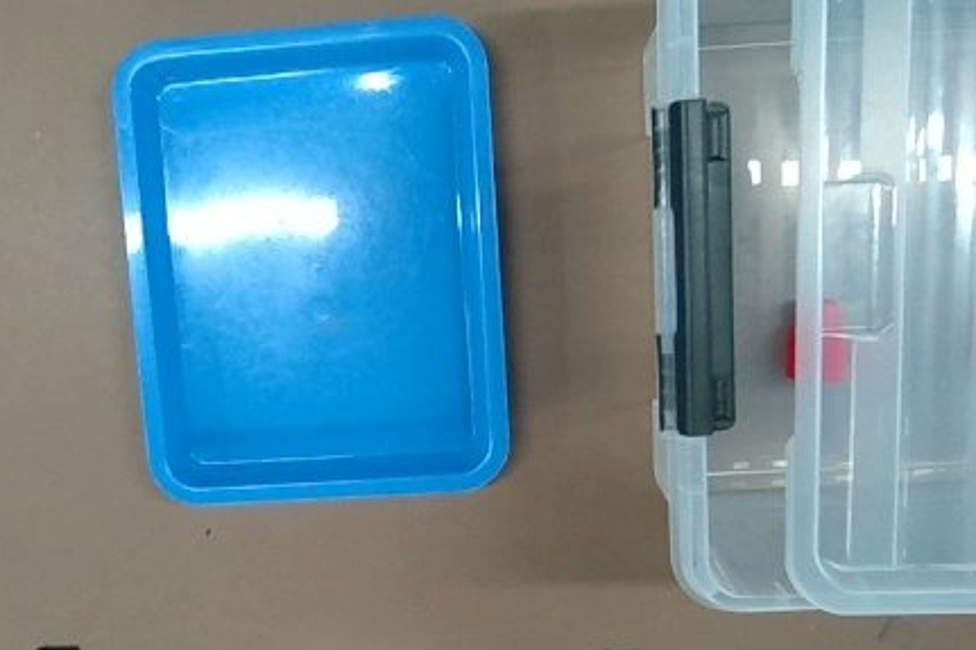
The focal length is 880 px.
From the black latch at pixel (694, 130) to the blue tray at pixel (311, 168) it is 29 centimetres.
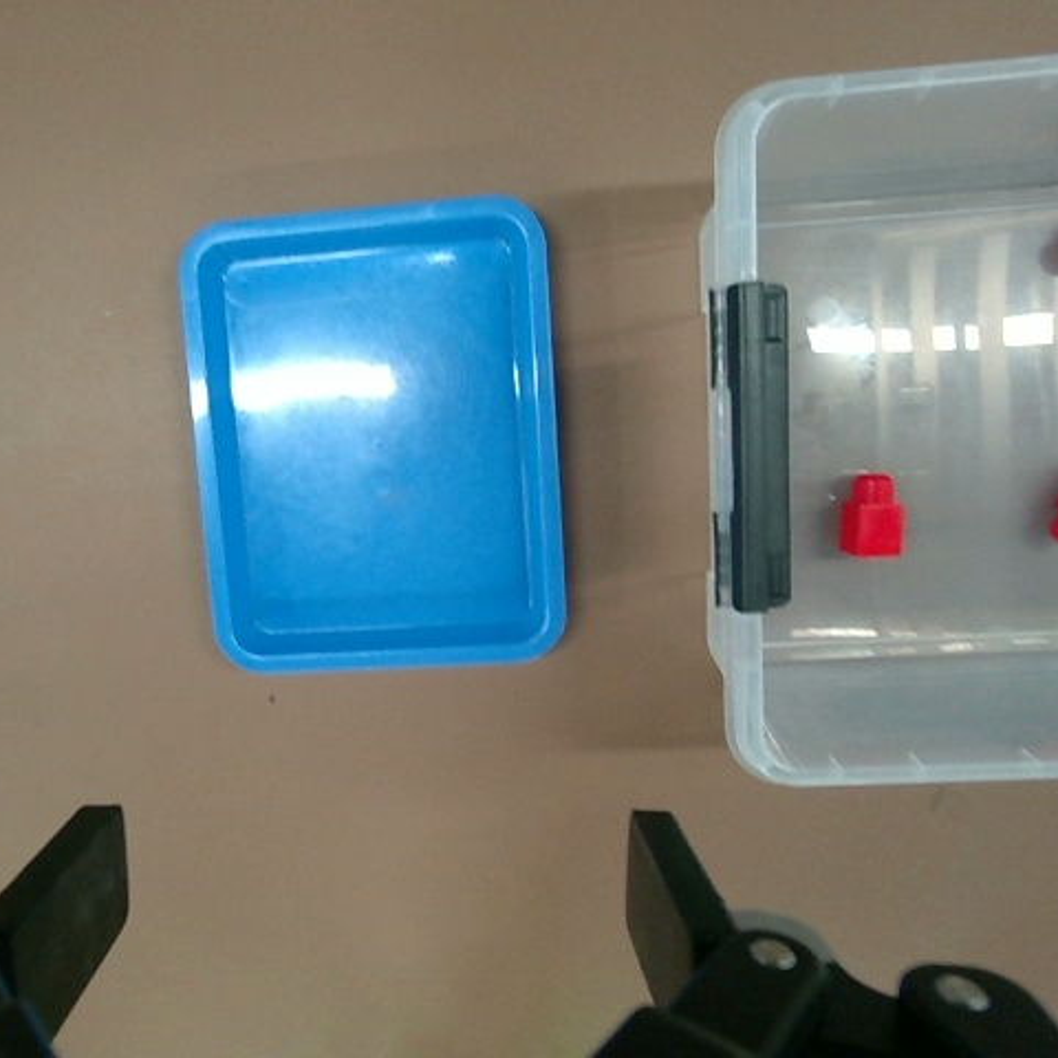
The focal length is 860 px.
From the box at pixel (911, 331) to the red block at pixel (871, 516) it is 14 centimetres.
